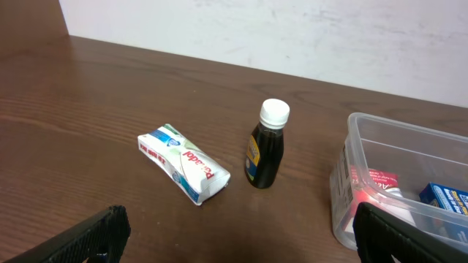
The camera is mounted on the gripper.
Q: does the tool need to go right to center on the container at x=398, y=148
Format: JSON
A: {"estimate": true}
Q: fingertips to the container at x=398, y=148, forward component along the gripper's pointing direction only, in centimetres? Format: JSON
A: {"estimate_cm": 18.2}
